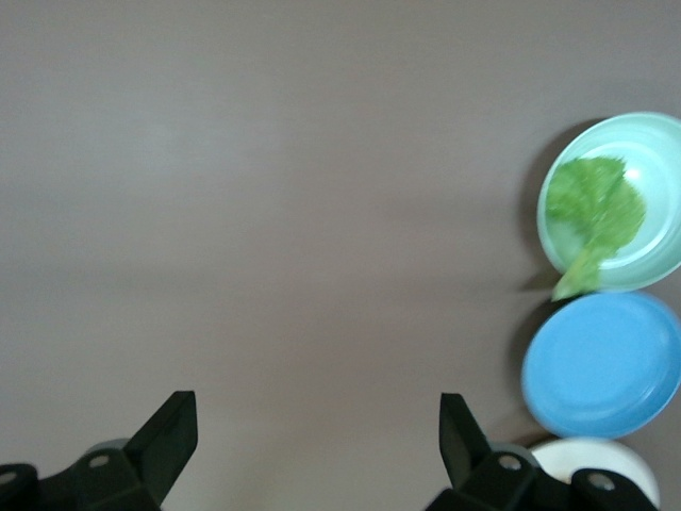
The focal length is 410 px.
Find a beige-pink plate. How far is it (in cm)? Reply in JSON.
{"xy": [596, 457], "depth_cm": 54.4}
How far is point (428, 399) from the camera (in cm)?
53.8
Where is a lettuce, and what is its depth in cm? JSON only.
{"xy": [596, 213], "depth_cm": 46.6}
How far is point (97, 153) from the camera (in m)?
0.467
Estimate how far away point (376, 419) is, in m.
0.543
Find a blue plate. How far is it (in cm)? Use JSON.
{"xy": [605, 365], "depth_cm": 52.3}
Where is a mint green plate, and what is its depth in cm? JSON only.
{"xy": [655, 143], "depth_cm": 45.3}
